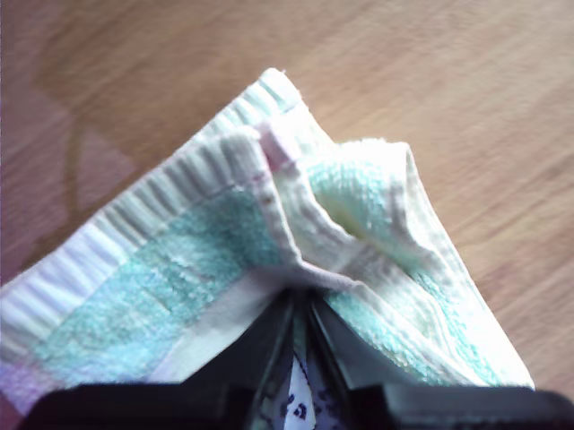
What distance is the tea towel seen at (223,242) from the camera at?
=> Its depth is about 12.7 cm.
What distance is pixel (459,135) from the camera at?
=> Its depth is about 13.9 cm.
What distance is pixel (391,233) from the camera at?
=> Its depth is about 12.4 cm.
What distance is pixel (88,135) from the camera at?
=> Its depth is about 13.0 cm.
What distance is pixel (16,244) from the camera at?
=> Its depth is about 13.3 cm.
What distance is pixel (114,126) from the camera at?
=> Its depth is about 13.0 cm.
